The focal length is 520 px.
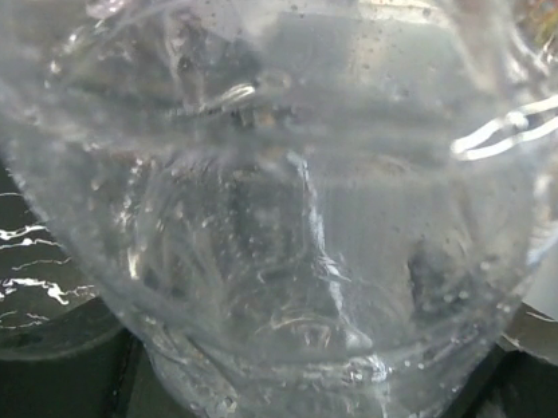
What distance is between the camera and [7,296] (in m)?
0.445

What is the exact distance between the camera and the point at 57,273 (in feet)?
1.525

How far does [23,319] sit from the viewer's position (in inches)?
17.19

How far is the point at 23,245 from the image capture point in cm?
47.6

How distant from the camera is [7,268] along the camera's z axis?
460 millimetres

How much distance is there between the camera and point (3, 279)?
454mm

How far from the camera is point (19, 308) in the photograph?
0.441 m
